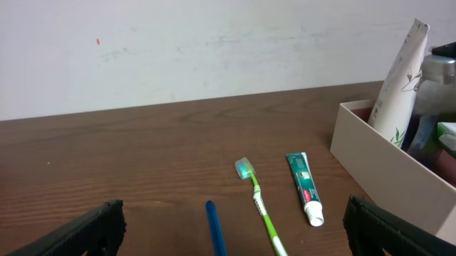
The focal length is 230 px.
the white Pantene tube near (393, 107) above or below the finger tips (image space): Above
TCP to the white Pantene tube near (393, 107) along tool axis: 19.7 centimeters
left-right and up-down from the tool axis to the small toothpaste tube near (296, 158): 10.5 centimeters to the right; 13.3 centimeters down
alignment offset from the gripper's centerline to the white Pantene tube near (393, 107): 20.3 centimeters to the right; 3.0 centimeters down
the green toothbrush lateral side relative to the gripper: Right
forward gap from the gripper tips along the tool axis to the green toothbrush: 22.8 centimeters
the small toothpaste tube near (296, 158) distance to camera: 36.7 centimeters
